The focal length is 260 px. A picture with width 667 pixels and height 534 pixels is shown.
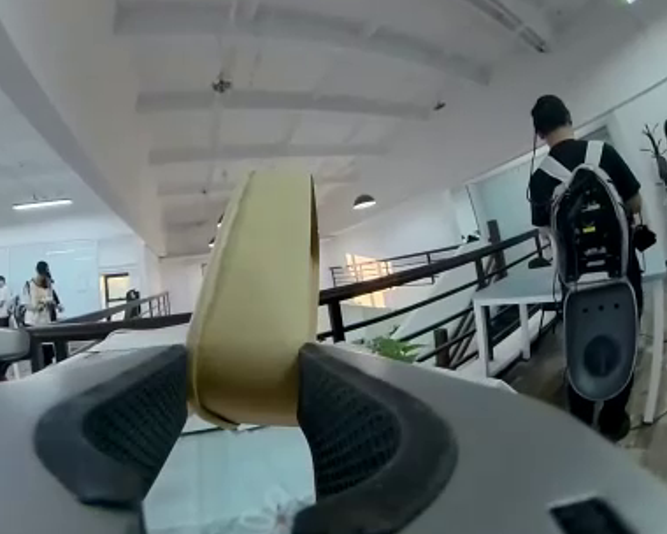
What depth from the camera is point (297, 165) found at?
5.88m

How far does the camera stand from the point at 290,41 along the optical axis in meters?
2.26

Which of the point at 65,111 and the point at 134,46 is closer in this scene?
the point at 65,111

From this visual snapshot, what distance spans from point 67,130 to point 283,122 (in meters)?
3.88

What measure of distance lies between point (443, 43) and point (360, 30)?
4.552 feet

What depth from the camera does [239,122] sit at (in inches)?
151.54

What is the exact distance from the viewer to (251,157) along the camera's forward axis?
4850mm

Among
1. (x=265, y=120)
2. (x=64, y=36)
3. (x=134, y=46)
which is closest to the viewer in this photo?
(x=64, y=36)

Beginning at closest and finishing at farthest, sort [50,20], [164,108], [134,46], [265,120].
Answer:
[50,20] < [134,46] < [164,108] < [265,120]

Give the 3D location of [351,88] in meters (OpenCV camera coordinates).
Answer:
(0.459, -2.846, 3.833)

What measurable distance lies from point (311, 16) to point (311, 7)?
0.389ft

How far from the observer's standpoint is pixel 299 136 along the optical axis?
16.301 ft

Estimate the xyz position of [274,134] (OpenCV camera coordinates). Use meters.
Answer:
(-1.040, -2.565, 4.641)

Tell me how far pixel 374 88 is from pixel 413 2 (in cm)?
175.9

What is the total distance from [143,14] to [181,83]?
4.020 ft

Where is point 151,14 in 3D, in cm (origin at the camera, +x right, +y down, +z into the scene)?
(-154.0, -236.5, 137.5)

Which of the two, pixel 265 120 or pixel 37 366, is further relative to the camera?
pixel 265 120

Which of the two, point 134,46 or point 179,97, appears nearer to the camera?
point 134,46

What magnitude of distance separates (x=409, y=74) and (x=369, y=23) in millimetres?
1519

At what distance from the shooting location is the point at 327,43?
2.43 metres

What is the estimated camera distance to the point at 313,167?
620.3cm

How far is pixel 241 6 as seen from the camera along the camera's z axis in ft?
5.62

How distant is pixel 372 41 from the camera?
2732 mm
